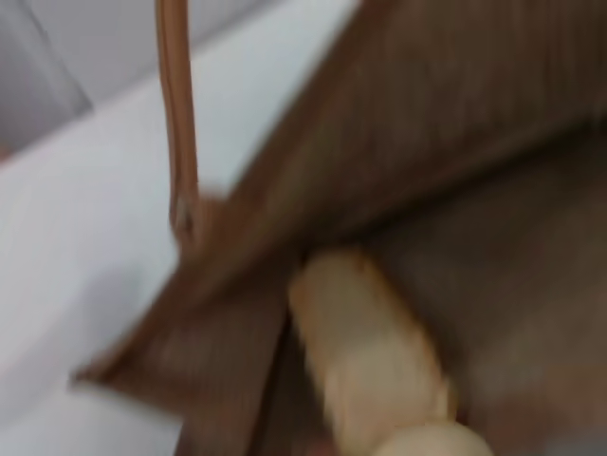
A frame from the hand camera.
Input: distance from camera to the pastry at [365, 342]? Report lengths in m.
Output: approx. 0.308 m
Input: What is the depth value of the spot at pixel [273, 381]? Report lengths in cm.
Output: approx. 34.2 cm
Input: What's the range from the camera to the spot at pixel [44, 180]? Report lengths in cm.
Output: approx. 68.7 cm
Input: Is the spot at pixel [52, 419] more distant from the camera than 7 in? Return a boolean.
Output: true
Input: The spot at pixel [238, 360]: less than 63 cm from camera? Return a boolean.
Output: true
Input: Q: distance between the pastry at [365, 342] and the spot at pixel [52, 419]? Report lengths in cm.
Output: approx. 24.6 cm
